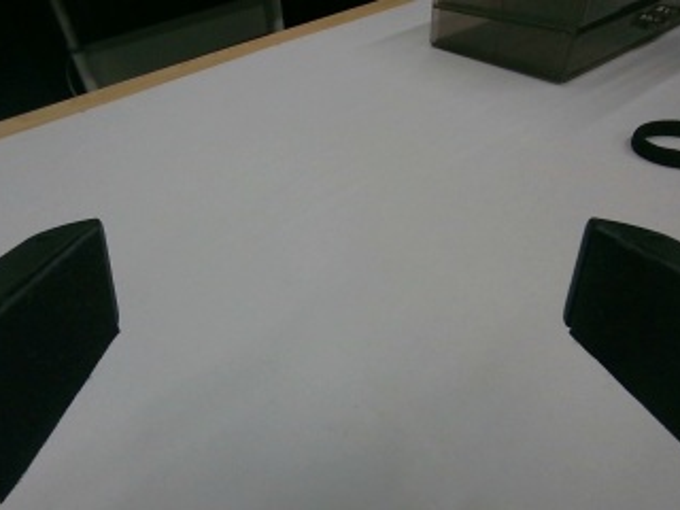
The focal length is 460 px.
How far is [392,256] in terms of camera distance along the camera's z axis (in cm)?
22.7

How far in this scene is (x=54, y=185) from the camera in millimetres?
298

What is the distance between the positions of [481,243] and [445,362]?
7.4 cm

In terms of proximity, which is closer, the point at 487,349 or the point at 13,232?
the point at 487,349

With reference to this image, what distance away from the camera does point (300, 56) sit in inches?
17.76

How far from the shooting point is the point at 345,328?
195 millimetres

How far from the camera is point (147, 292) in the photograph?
0.712ft

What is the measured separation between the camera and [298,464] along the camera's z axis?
15.3cm

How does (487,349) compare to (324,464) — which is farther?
(487,349)

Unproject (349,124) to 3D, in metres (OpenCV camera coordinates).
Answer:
(0.006, -0.094, 0.334)

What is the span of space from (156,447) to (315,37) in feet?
1.491

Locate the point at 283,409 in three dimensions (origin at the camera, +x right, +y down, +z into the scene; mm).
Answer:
(-21, 56, 168)

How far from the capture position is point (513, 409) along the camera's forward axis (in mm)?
165

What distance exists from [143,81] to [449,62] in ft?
0.939

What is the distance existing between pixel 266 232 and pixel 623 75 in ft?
1.005

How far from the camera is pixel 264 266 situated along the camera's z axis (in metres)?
0.226

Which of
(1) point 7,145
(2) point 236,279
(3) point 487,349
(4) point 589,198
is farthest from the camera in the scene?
(1) point 7,145

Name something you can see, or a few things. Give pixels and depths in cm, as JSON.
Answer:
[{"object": "drawer box", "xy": [559, 32], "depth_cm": 34.1}]
